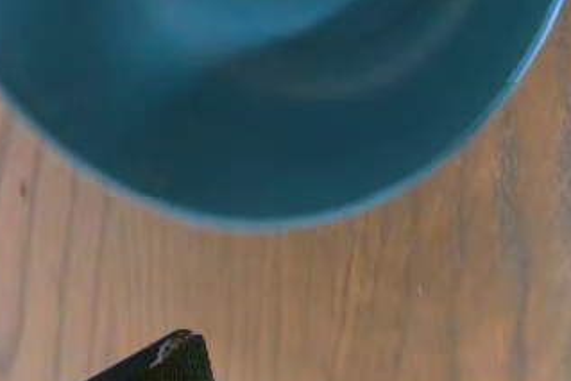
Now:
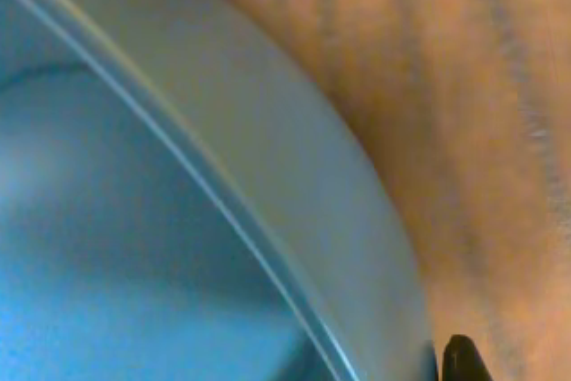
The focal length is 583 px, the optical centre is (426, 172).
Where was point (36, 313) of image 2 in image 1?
[218, 17]
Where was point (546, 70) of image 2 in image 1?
out of view
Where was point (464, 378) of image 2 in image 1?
on the gripper
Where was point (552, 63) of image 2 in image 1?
out of view
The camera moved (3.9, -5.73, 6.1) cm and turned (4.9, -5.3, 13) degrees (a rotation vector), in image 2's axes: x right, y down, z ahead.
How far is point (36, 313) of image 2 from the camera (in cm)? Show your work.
In image 1: (218, 17)
Lens distortion: small
With the camera's turn undone = (218, 17) rotated by (-4.9, 5.3, -13) degrees = (257, 115)
Shift in x = 257 − 36 = 221 px
Pixels from centre = 257 − 426 = -169 px
Depth = (focal length × move right − pixels from centre × move ahead) / shift = (583 × 3.9 − (-169) × 6.1) / 221 = (2273.7 − (-1030.9)) / 221 = 3304.6 / 221 = 15.0 cm
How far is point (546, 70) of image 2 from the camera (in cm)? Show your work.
In image 1: out of view, so can't triangulate
Depth ≈ 10.1 cm
